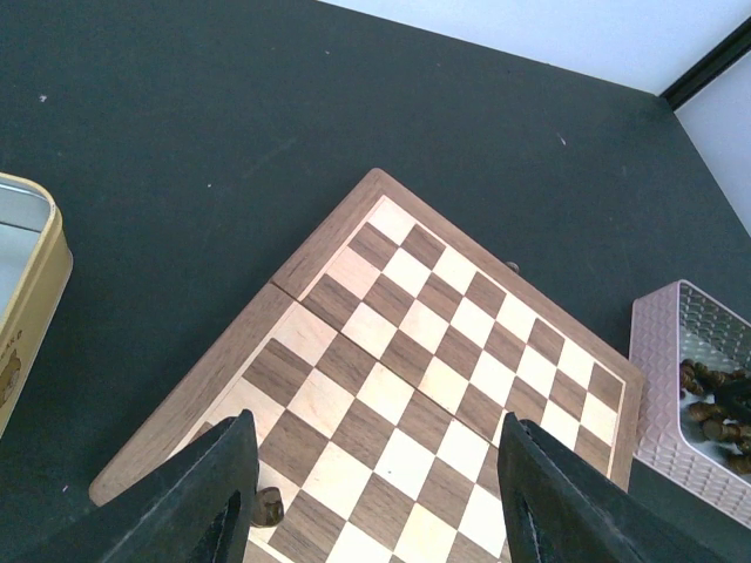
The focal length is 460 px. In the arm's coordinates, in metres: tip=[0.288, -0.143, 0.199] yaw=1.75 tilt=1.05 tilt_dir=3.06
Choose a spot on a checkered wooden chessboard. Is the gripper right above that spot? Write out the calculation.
Checkered wooden chessboard: at (381, 378)
Spot straight below the gripper: (258, 503)
Offset right in the image ≈ 0.072 m
Offset up in the image ≈ 0.078 m
Image right, in the arm's axes = (cos(yaw), sin(yaw)) = (cos(1.75), sin(1.75)) = (-0.178, 0.984)
Image up, in the arm's axes = (-sin(yaw), cos(yaw)) = (-0.984, -0.178)
Move = offset right × image right + offset up × image up = 0.072 × (-0.178, 0.984) + 0.078 × (-0.984, -0.178) = (-0.090, 0.057) m
Goal = tip + move = (0.288, -0.143) + (-0.090, 0.057) = (0.198, -0.086) m
Length of the move = √((-0.090)² + 0.057²) = 0.107 m
Lined up (within 0.02 m)? 0.107 ≥ 0.02, so no
